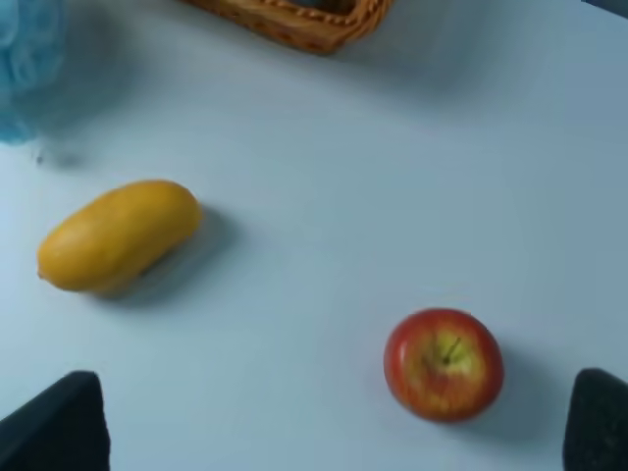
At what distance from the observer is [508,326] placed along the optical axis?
471mm

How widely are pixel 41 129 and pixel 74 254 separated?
0.139 metres

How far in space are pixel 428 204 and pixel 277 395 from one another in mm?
194

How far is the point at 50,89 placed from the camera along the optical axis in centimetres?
49.5

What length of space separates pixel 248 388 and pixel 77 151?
0.234 metres

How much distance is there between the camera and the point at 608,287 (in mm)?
483

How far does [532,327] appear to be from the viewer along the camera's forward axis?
0.472 metres

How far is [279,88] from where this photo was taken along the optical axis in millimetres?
509

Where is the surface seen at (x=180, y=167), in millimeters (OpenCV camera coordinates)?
(-111, -56, 488)

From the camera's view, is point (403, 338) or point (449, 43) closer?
point (403, 338)

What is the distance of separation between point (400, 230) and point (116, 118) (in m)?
0.251

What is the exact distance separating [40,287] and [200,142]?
0.547ft

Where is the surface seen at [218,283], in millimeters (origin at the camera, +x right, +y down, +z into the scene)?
(-76, 36, 467)

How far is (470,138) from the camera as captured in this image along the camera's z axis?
19.99 inches

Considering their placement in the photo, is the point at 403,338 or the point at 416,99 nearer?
the point at 403,338

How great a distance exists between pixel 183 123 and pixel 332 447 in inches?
11.14

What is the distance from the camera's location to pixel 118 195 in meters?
0.427

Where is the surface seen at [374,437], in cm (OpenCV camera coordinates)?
(4.3, 14.8, 44.4)

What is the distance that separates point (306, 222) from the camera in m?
0.482

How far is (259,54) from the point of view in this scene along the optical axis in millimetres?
514
